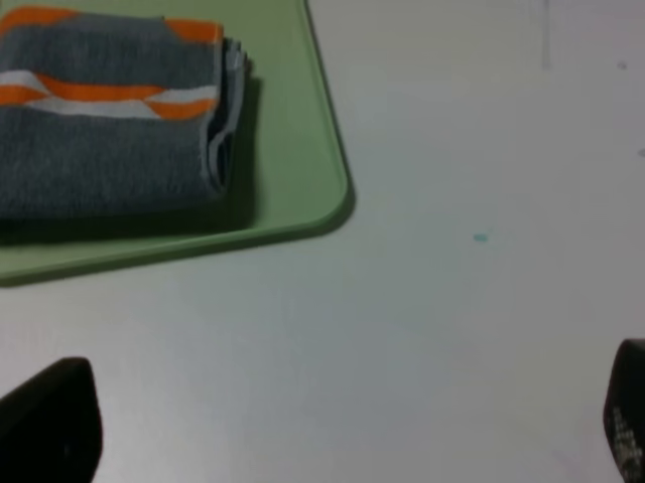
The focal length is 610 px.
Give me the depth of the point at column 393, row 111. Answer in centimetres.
~40.1 cm
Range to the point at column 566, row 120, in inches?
~15.5 in
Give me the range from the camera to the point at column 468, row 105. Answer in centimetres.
~40.3 cm
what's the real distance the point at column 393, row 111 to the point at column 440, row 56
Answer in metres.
~0.064 m
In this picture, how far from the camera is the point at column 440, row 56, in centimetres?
~43.0 cm
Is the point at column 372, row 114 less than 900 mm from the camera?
yes
